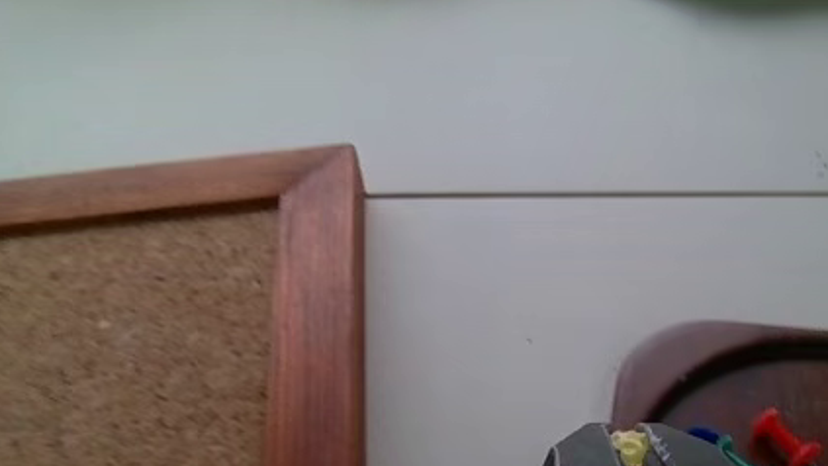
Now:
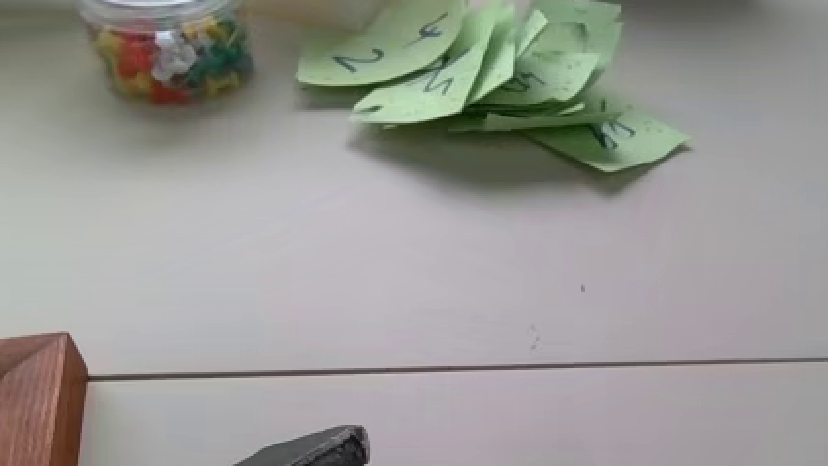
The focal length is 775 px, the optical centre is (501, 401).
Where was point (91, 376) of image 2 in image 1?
[367, 194]
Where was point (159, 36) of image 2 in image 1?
out of view
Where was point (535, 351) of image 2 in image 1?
[826, 175]
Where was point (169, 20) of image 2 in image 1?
out of view
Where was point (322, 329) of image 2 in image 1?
[594, 151]
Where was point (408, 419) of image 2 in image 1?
[695, 239]
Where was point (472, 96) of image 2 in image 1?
out of view
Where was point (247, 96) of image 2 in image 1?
out of view
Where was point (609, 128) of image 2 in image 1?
out of view
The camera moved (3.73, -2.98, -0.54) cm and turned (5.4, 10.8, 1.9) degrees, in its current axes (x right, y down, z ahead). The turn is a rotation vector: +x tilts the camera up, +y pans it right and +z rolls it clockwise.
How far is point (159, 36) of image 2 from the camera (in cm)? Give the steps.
Match in image 1: out of view, so can't triangulate
Estimated depth ≈ 30.6 cm
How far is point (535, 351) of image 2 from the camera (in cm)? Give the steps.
Match in image 1: (826, 175)
Lens distortion: small
With the camera's turn undone = (826, 175) rotated by (-5.4, -10.8, -1.9) degrees = (654, 255)
Parallax in x = 654 - 535 = 119 px
Pixels from centre = 654 - 501 = 153 px
Depth = (focal length * move right - pixels from centre * move ahead) / parallax = (775 * 3.73 - 153 * (-0.54)) / 119 = (2890.75 - (-82.62)) / 119 = 2973.37 / 119 = 25.0 cm
